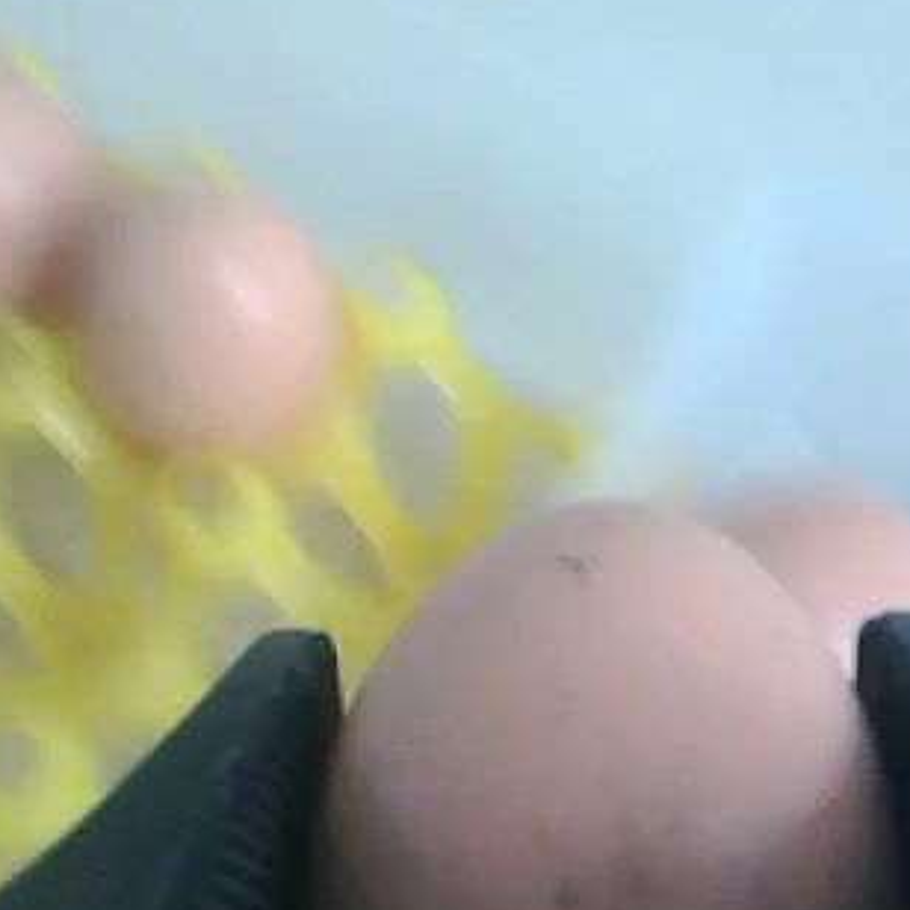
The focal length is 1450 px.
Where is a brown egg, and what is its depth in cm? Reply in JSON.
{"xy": [610, 834], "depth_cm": 9.2}
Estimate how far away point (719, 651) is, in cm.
10.1
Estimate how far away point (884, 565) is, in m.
0.227
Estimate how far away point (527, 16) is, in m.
0.337
